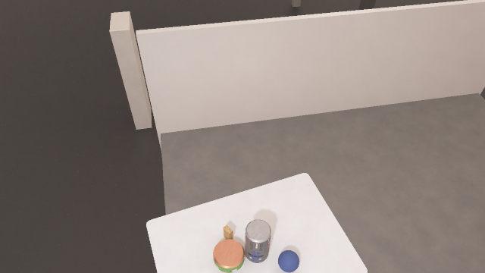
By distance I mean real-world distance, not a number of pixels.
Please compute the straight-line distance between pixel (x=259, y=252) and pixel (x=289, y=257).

Roughly 0.080 m

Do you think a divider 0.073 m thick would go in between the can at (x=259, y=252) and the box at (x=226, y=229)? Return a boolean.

False

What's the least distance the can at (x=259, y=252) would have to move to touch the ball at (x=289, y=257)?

Roughly 0.030 m

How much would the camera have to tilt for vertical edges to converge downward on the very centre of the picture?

Roughly 43 deg

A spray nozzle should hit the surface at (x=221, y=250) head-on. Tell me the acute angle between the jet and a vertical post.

Roughly 0 deg

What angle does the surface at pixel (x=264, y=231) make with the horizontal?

Roughly 1 deg

